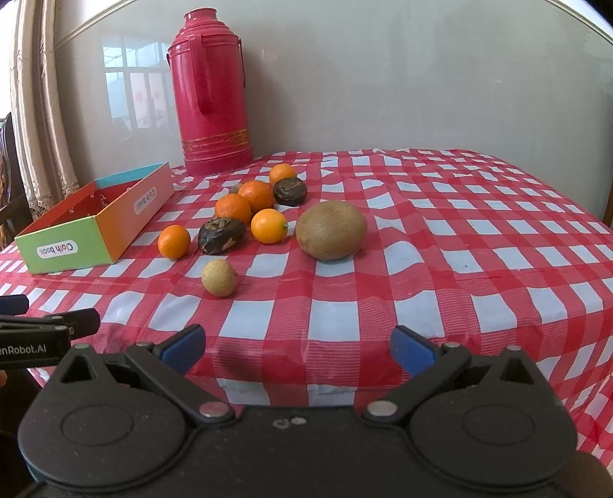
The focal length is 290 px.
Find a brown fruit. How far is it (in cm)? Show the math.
Location: (330, 230)
Edge pixels: (298, 241), (365, 218)
Apparent span = √((365 - 298)² + (241 - 218)²) = 71 px
Actual span ≈ 5.6 cm
Depth = focal length × actual span / apparent span = 290 × 5.6 / 71 = 22.9 cm
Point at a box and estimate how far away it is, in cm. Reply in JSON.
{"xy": [90, 229], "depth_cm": 23.3}
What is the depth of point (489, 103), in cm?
50.7
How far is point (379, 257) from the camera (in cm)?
22.6
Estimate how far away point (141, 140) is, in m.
0.635
